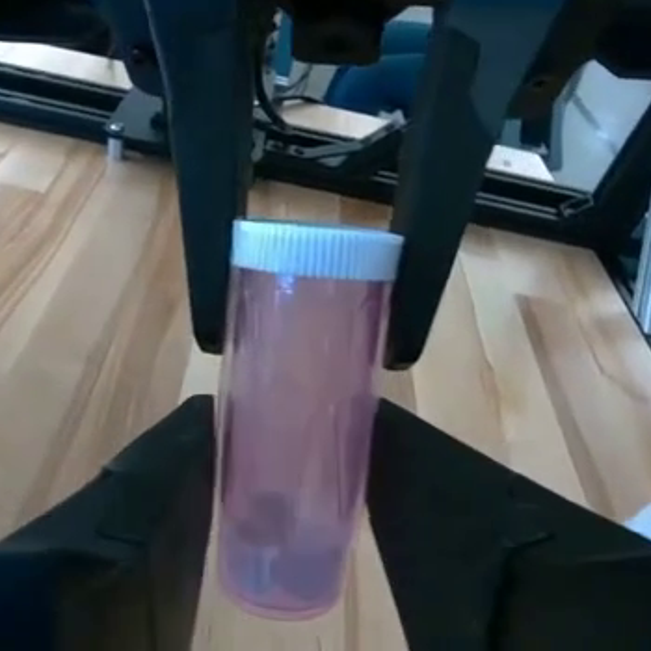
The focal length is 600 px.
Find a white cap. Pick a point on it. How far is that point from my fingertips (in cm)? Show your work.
Where the fingertips would meet: pixel (298, 427), depth ≈ 11.0 cm
White cap: pixel (281, 248), depth ≈ 9.0 cm
Forward = object depth - fingertip depth = 9.0 - 11.0 = -2.0 cm
Right of the fingertips ≈ -0.4 cm
Down from the fingertips ≈ -3.0 cm
Straight-line distance = √(forward² + right² + down²) = √((-2.0)² + (-0.4)² + (-3.0)²) = 3.6 cm
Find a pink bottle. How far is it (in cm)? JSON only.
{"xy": [315, 270], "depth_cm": 8.9}
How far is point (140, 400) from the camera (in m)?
0.316
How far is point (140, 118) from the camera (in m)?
0.505
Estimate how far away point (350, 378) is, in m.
0.095
